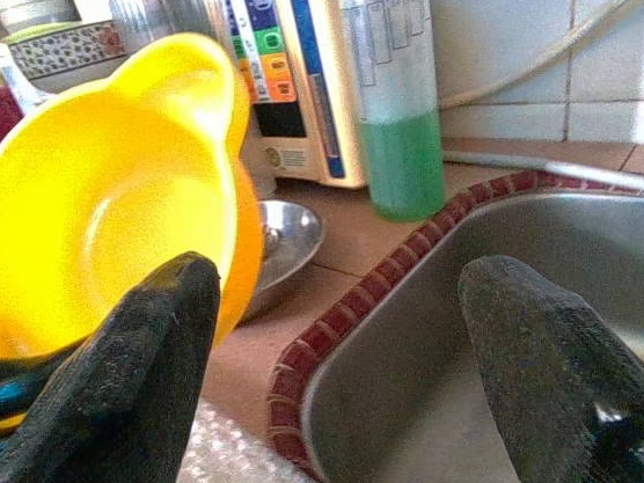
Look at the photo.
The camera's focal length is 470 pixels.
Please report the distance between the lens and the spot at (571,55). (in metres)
0.414m.
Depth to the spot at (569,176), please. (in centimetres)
38.8cm.
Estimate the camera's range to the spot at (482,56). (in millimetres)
460mm.
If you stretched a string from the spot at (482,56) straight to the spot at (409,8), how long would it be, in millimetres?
185mm.
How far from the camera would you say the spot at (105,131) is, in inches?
7.3in.
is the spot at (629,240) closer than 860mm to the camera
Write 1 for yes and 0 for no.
1
